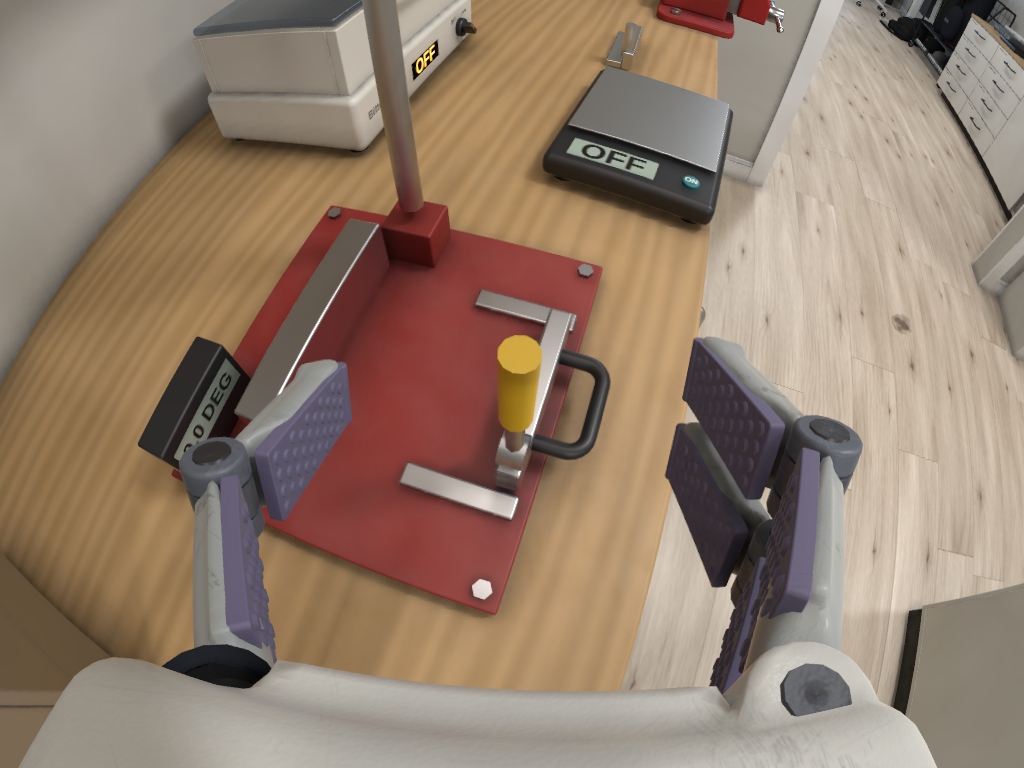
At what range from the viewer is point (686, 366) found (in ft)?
1.173

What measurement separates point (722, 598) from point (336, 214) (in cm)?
117.5

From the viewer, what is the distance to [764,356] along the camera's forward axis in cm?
141.5

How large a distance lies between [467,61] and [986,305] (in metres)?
2.423

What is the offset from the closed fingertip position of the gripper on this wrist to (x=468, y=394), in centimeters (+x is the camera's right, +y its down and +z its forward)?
(-2.8, -0.2, 19.9)

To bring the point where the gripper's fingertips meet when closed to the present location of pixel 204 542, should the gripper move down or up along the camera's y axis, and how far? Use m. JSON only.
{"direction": "down", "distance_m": 0.017}

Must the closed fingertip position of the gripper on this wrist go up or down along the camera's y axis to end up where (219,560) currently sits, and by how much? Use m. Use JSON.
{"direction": "down", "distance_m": 0.018}

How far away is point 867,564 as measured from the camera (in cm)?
112.3

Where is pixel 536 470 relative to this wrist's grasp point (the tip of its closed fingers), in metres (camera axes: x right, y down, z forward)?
(0.015, 0.043, 0.176)

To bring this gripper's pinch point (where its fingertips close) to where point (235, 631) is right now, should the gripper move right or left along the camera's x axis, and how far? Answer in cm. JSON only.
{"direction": "left", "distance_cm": 3.7}

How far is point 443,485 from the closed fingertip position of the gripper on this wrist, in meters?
0.177

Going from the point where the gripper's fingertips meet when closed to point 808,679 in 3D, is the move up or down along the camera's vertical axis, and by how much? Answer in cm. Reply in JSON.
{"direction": "down", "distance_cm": 1.9}

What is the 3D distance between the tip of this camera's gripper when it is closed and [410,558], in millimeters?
186

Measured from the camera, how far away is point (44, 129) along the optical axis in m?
0.306

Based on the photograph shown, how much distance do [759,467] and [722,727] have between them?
65 millimetres

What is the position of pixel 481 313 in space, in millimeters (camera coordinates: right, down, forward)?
(-21, -50, 357)

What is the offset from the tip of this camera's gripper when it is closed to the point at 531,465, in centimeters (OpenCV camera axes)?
(1.2, 4.0, 17.8)

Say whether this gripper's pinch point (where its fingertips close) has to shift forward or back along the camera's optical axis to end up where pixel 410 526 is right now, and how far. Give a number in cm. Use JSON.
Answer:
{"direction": "forward", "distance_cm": 15.9}

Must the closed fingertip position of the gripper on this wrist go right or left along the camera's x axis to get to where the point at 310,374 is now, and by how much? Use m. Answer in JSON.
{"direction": "left", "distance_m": 0.052}

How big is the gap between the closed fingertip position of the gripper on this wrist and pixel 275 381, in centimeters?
20.4
